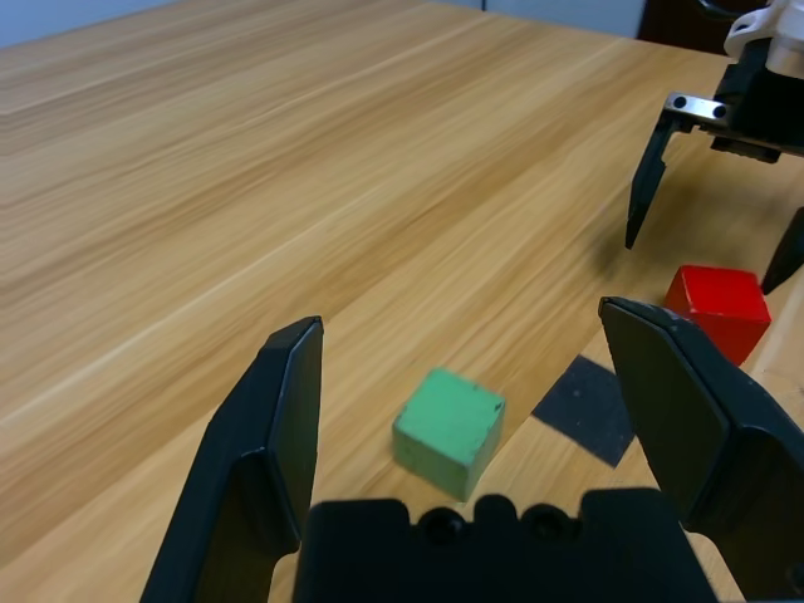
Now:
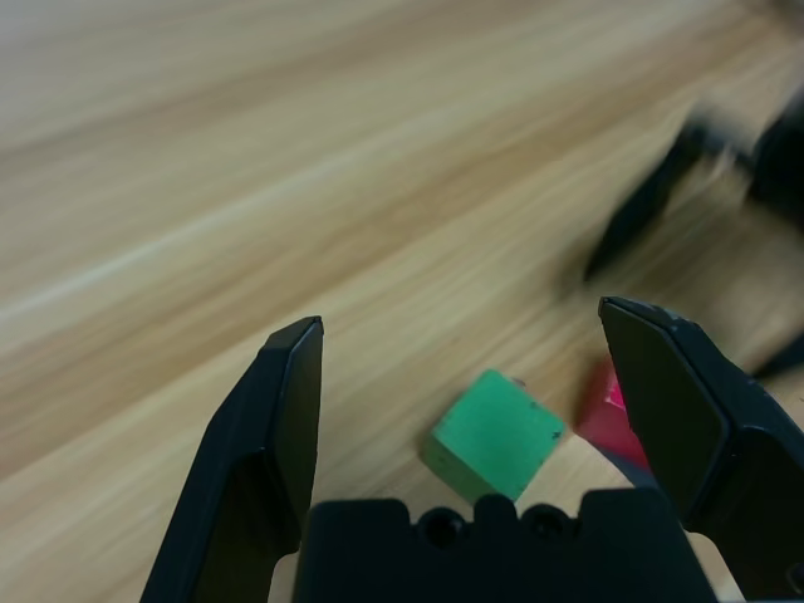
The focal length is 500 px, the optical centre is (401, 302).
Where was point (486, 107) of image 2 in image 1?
[415, 178]
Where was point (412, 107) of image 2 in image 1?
[352, 189]
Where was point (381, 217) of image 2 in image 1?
[338, 279]
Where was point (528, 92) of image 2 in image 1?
[448, 161]
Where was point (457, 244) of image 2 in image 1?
[408, 288]
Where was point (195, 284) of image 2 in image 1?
[182, 360]
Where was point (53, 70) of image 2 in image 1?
[41, 214]
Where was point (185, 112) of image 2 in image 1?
[158, 226]
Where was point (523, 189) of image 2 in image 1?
[457, 235]
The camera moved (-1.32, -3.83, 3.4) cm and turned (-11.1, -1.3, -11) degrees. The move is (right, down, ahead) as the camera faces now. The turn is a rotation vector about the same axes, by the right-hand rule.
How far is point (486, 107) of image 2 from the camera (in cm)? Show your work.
In image 1: (415, 178)
Lens distortion: small
Without the rotation = (415, 178) rotated by (11.1, 1.3, 11) degrees = (463, 76)
Parallax in y = 76 − 107 = -31 px
Pixels from centre = 76 − 302 = -226 px
Depth = (focal length × move down − pixels from centre × move ahead) / parallax = (500 × (-3.83) − (-226) × 3.4) / (-31) = (-1915 − (-768.4)) / (-31) = -1146.6 / (-31) = 37.0 cm
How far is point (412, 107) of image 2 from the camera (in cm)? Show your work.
In image 1: (352, 189)
Lens distortion: small
Without the rotation = (352, 189) rotated by (11.1, 1.3, 11) degrees = (394, 75)
Parallax in y = 75 − 107 = -32 px
Pixels from centre = 75 − 302 = -227 px
Depth = (focal length × move down − pixels from centre × move ahead) / parallax = (500 × (-3.83) − (-227) × 3.4) / (-32) = (-1915 − (-771.8)) / (-32) = -1143.2 / (-32) = 35.7 cm
